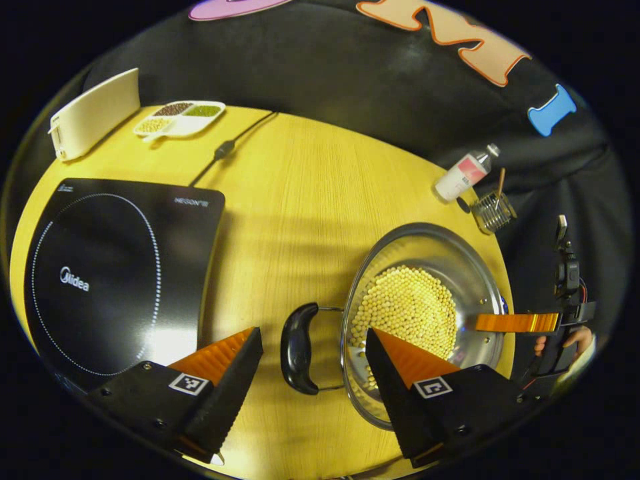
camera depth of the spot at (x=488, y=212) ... 0.407 m
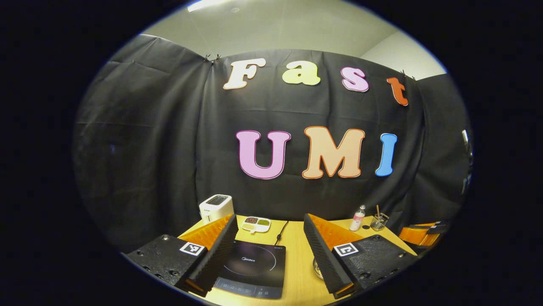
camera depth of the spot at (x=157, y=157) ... 0.526 m
